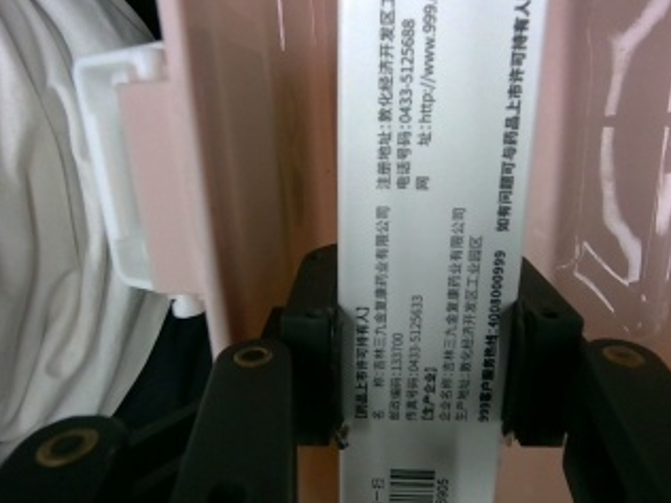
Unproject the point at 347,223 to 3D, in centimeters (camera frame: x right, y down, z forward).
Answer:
(0.2, -0.4, 7.0)

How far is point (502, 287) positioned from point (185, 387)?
0.280 meters

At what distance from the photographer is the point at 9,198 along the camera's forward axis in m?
0.211

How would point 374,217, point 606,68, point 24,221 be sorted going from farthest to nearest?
point 24,221 > point 606,68 > point 374,217

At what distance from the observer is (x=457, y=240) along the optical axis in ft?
0.224

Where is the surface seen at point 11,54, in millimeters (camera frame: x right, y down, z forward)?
(-138, -85, 207)

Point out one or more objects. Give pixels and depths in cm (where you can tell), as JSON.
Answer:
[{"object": "white medicine carton", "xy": [432, 211], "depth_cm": 6.7}, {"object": "white clasp", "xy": [126, 179]}]

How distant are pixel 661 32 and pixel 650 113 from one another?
29 mm

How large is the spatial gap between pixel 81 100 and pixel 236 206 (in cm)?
4.0

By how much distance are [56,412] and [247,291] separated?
0.835ft

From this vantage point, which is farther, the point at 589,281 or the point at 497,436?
the point at 589,281

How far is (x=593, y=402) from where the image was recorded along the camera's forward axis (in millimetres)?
59

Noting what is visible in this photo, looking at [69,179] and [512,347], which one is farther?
[69,179]

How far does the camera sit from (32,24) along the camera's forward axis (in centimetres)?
21.4

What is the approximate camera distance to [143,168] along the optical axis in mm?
69

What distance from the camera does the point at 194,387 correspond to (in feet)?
1.012

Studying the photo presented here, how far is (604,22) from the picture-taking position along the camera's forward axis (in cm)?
16.2

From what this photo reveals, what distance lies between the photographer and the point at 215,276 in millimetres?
72
